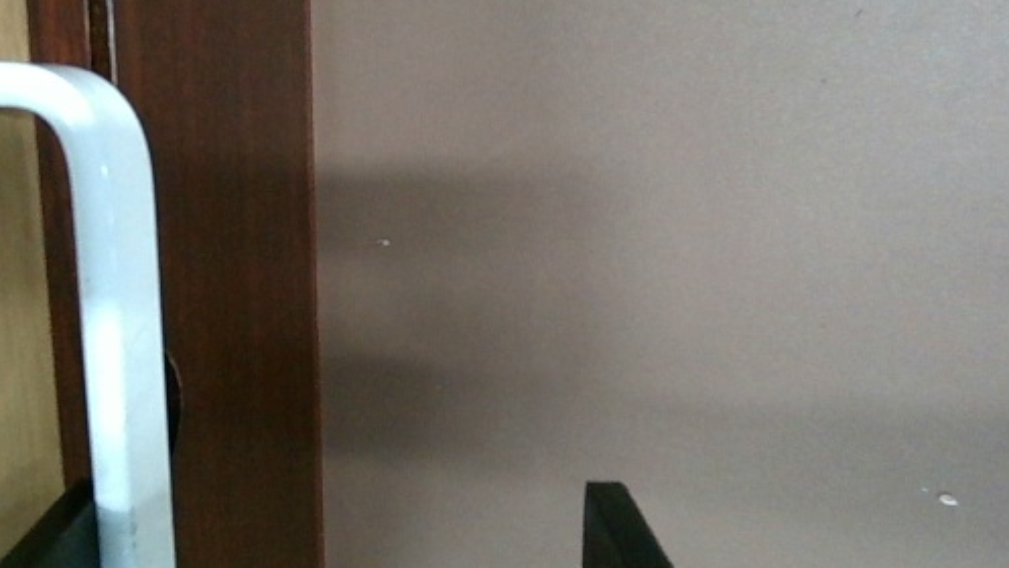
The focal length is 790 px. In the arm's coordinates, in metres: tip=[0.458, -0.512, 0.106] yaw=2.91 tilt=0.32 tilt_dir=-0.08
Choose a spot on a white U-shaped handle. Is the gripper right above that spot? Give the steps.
White U-shaped handle: pixel (86, 110)
Where the gripper would land: (475, 361)
Error right in the image ≈ -0.027 m
Error up in the image ≈ 0.086 m
Image right, in the arm's axes = (cos(yaw), sin(yaw)) = (cos(2.91), sin(2.91)) = (-0.973, 0.230)
Image up, in the arm's axes = (-sin(yaw), cos(yaw)) = (-0.230, -0.973)
Move = error right × image right + error up × image up = -0.027 × (-0.973, 0.230) + 0.086 × (-0.230, -0.973) = (0.006, -0.090) m
New position = tip + move = (0.458, -0.512) + (0.006, -0.090) = (0.464, -0.602) m
Length of the move = √(0.006² + (-0.090)²) = 0.090 m
Lined up (within 0.02 m)? 0.090 ≥ 0.02, so no
